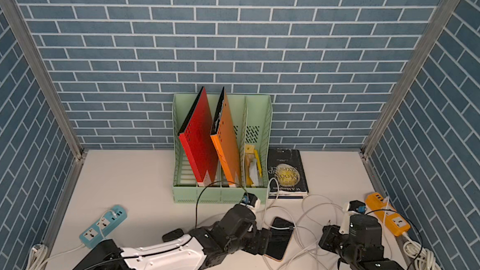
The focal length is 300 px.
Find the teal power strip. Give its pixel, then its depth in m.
(91, 235), 0.955 m
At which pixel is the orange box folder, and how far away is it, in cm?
(223, 136), 89.3 cm
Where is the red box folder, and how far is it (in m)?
(197, 138), 0.860 m
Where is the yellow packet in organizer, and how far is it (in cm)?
(253, 168), 111.8 cm
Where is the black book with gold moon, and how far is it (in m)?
(284, 166), 1.151 m
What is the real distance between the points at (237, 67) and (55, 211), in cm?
81.8
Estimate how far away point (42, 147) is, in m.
1.020
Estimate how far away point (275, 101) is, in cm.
109.3
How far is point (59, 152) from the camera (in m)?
1.131
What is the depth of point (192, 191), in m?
1.018
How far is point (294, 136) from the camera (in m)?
1.226
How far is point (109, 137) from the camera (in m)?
1.225
